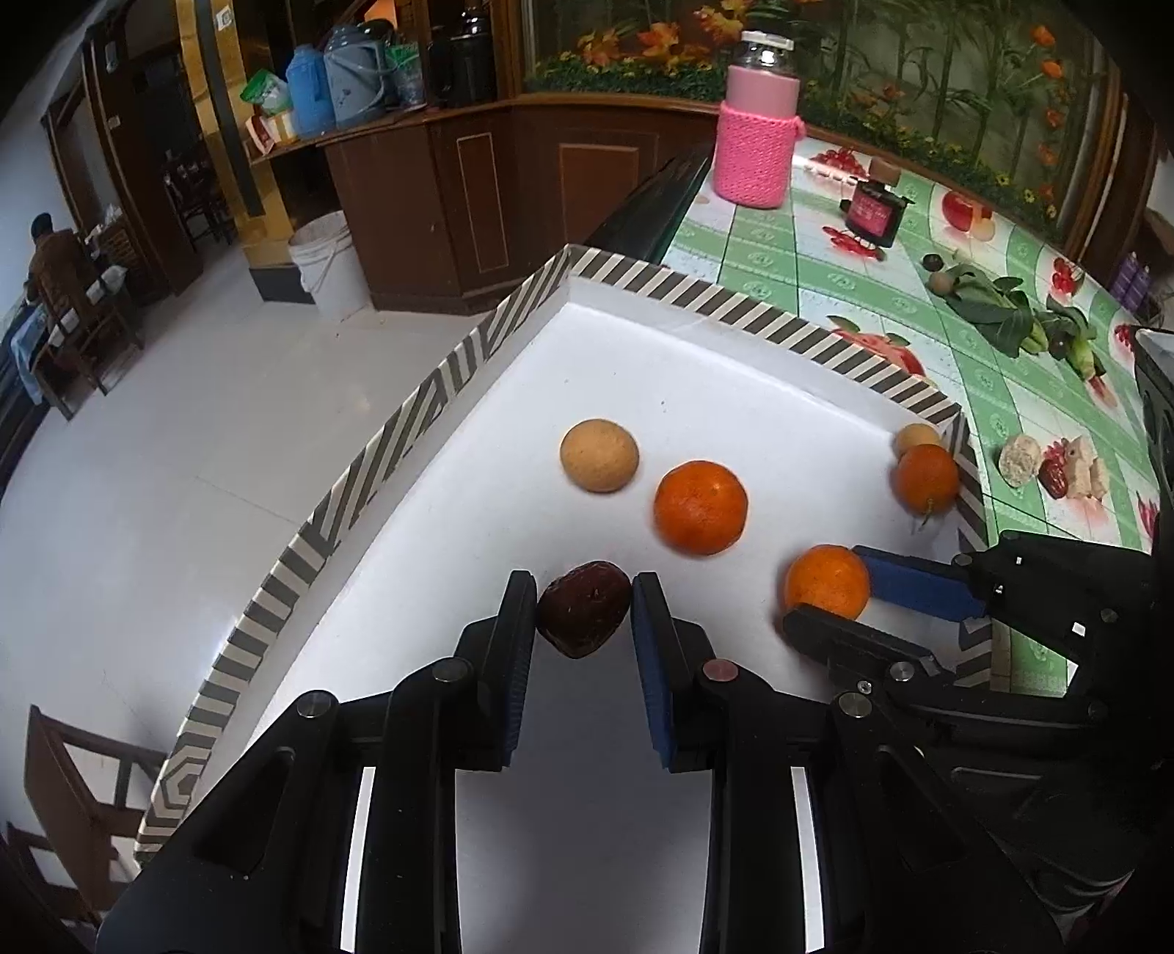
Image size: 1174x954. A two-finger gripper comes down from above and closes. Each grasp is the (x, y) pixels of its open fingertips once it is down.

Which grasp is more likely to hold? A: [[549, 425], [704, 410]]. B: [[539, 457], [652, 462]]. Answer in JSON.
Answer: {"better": "B", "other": "misses"}

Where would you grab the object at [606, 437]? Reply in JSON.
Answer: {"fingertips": [[508, 483], [679, 458]]}

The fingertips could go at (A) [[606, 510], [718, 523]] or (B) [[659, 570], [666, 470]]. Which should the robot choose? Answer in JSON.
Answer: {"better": "B", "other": "finger_hits_object"}

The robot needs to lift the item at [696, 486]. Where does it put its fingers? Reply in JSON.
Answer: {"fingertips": [[622, 512], [759, 530]]}

